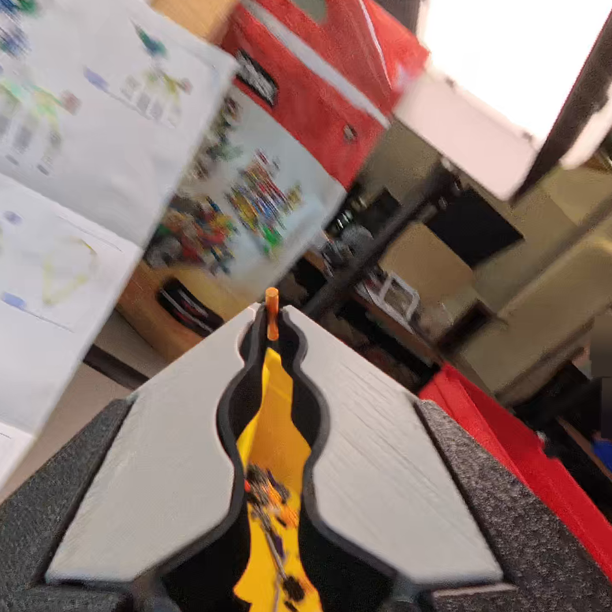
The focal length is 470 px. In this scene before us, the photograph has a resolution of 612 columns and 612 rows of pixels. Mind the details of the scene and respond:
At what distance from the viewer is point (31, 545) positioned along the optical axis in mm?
61

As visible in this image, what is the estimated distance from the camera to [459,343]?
201.5 cm

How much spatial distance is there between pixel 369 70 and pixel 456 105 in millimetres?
186

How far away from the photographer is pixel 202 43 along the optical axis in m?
0.338

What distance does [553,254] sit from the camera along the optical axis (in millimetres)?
4198

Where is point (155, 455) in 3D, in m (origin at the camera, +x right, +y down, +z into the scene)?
(-0.027, 0.027, 0.079)

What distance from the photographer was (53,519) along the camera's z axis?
0.066m

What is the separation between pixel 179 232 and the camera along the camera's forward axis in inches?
17.47

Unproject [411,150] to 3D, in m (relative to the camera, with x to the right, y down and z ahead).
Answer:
(0.795, -1.158, 3.826)

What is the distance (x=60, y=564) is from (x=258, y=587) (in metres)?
0.303

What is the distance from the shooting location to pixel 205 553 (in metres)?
0.063

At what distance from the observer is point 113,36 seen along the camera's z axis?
0.321m

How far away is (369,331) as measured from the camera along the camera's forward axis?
6.463 ft

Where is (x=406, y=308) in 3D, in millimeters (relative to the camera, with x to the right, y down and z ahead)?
(408, 27, 1961)
